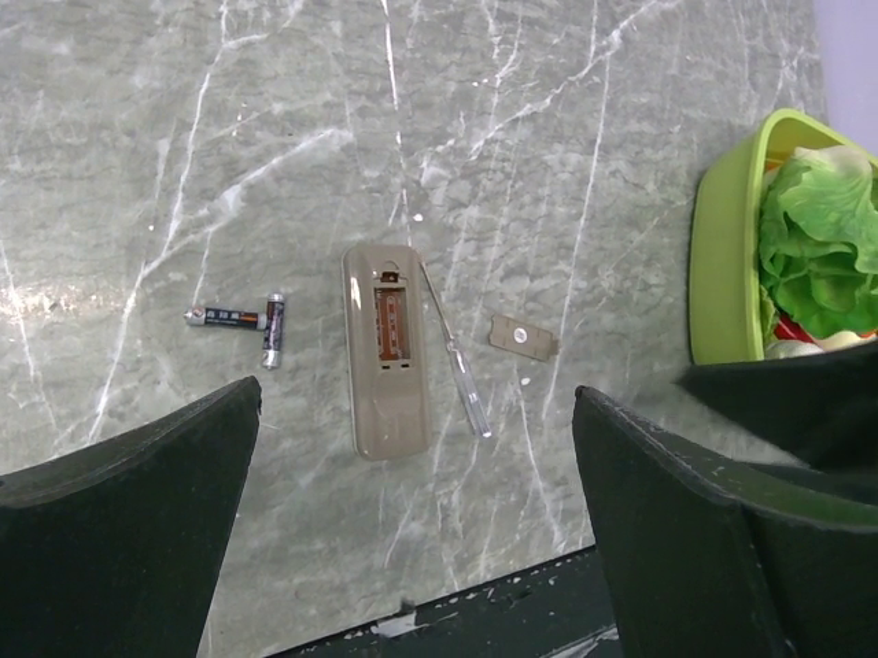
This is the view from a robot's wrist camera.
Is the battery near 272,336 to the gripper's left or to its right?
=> left
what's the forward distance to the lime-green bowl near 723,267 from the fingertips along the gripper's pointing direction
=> That'd be 24.8cm.
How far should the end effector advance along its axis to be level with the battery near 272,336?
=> Around 11.2cm to go.
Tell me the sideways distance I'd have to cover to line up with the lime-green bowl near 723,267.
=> Just about 24.3cm to the right.
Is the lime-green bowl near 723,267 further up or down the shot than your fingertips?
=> The lime-green bowl near 723,267 is further up in the shot.
